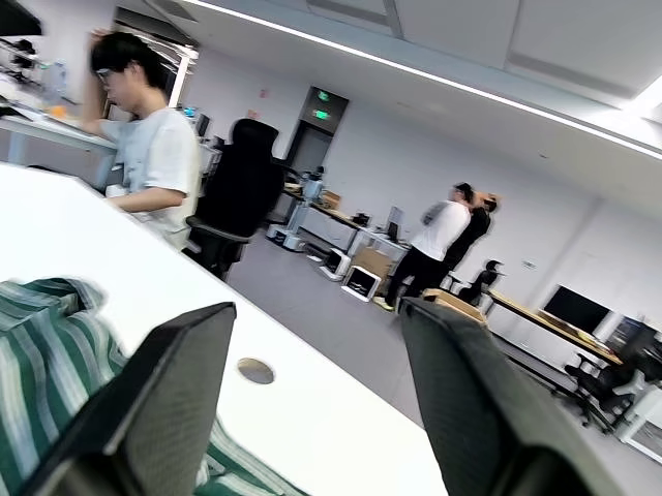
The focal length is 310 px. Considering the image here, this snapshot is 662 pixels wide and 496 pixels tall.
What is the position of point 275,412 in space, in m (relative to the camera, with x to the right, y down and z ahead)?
(-0.057, 0.154, 0.337)

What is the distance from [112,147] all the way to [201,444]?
4.581 feet

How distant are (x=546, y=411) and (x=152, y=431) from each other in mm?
71

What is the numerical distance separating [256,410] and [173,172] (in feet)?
3.097

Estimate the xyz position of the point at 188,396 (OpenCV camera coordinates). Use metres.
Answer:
(-0.031, 0.028, 0.070)

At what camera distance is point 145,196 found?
3.286 feet

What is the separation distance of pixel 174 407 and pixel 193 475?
2.1cm

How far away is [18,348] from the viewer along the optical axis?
235mm

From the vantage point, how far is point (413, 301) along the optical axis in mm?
92

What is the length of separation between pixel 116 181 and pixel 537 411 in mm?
1369

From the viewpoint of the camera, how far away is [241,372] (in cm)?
37.7

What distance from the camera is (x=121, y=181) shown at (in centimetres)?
110.5

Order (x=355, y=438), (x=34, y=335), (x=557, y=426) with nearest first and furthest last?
(x=557, y=426) < (x=34, y=335) < (x=355, y=438)

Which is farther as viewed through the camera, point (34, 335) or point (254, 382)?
point (254, 382)

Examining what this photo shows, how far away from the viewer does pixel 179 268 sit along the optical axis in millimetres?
549

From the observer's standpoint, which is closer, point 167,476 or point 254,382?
point 167,476

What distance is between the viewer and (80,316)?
0.287m

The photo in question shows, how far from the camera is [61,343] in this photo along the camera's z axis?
0.252 meters

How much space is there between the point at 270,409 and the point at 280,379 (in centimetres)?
5.5

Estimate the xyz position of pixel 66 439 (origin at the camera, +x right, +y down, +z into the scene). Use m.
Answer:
(-0.041, 0.027, 0.049)

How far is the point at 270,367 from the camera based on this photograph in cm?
40.7

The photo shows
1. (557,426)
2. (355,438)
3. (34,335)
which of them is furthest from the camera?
(355,438)
